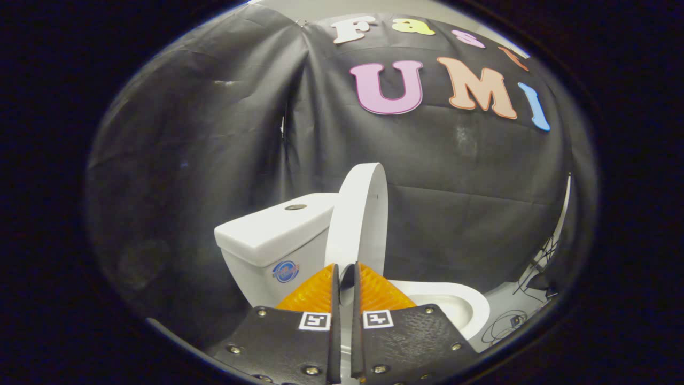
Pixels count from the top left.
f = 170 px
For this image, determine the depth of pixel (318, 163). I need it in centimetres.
73.8 cm
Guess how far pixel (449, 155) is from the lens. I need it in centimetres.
58.5 cm
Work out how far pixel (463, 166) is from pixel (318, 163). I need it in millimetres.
603 mm
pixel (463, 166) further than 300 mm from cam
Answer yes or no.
yes
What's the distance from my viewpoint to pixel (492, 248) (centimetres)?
55.7 cm
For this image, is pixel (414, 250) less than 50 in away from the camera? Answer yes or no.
yes
